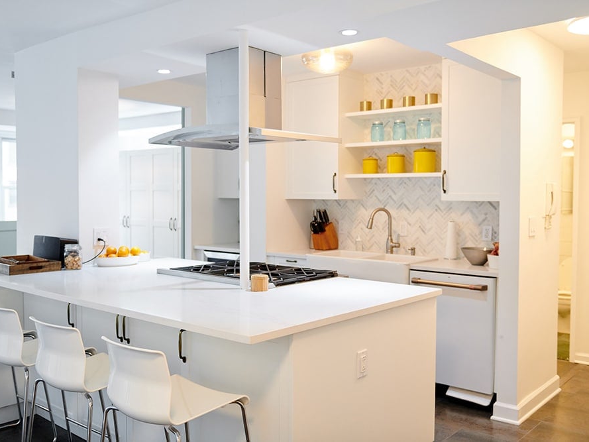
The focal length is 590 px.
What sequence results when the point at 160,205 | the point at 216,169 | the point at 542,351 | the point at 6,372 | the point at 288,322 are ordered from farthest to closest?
the point at 160,205, the point at 216,169, the point at 542,351, the point at 6,372, the point at 288,322

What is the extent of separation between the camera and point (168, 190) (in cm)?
735

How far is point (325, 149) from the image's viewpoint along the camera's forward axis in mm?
4847

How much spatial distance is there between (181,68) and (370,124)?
1.91m

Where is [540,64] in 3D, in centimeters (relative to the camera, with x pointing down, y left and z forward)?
(-102, -161, 387)

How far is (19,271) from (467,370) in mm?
2865

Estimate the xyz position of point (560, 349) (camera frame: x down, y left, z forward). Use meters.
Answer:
(1.18, -2.44, 5.43)

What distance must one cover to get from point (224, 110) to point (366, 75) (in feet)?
7.36

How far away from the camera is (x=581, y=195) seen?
196 inches

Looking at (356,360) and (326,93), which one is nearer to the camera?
(356,360)

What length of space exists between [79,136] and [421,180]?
2631 mm

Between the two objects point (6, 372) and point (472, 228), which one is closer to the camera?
point (6, 372)

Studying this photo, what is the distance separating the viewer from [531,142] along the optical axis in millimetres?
3747

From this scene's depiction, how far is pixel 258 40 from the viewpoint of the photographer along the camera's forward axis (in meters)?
2.97

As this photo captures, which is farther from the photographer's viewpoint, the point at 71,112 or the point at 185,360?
the point at 71,112

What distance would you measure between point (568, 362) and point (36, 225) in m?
4.41

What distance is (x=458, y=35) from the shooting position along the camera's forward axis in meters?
2.84

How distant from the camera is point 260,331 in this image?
198 centimetres

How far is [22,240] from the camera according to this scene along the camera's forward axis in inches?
167

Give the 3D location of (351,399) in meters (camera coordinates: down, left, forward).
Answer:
(0.72, -0.23, 2.37)

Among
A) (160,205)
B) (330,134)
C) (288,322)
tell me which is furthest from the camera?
(160,205)

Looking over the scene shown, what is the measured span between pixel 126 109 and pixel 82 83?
3.86 meters

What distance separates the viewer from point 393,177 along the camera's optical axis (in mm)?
4895
